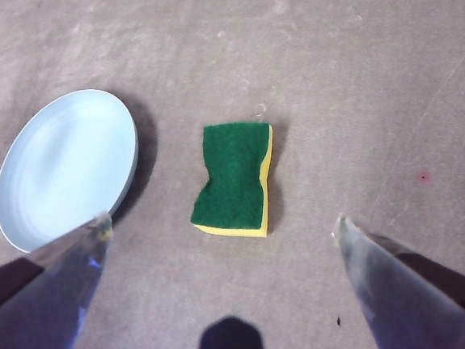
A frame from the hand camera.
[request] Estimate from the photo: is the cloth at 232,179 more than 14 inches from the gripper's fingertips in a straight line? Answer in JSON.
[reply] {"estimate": false}
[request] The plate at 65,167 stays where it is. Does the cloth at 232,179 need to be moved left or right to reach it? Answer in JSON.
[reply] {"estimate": "left"}
